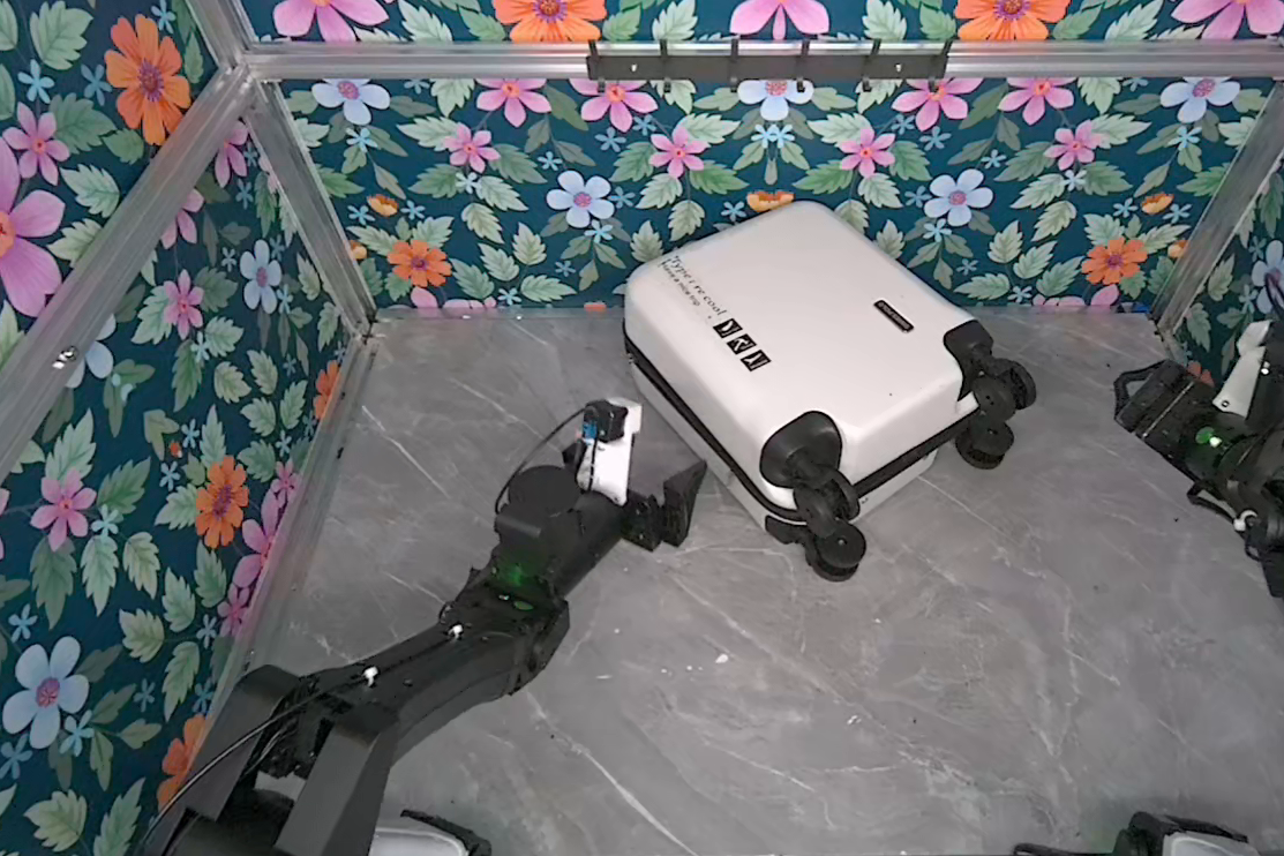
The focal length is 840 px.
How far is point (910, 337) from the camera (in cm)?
92.3
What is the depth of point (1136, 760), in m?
0.84
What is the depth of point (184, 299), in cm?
88.4
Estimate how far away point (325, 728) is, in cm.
47.6
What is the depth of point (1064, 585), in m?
0.96
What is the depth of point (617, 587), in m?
0.96
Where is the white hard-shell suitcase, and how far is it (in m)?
(802, 351), 0.901 m
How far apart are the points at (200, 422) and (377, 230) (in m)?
0.36
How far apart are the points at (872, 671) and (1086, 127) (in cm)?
69.7
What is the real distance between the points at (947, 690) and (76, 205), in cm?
94.2
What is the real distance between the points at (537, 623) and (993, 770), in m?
0.49
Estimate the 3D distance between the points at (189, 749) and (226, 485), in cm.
27.8
